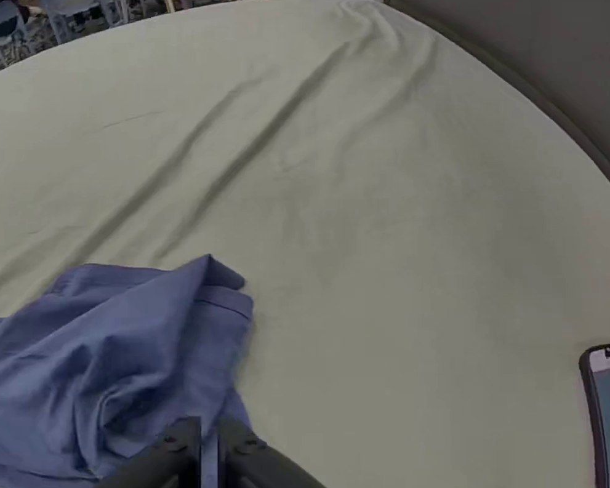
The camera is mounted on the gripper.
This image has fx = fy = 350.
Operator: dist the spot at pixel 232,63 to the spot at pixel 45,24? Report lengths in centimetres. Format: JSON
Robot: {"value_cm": 361.5}
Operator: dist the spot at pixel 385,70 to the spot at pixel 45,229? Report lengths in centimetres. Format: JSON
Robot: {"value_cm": 55.3}
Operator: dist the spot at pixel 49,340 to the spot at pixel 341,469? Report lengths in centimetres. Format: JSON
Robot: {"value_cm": 21.6}
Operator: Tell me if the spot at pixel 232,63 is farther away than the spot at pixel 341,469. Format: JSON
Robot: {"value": true}
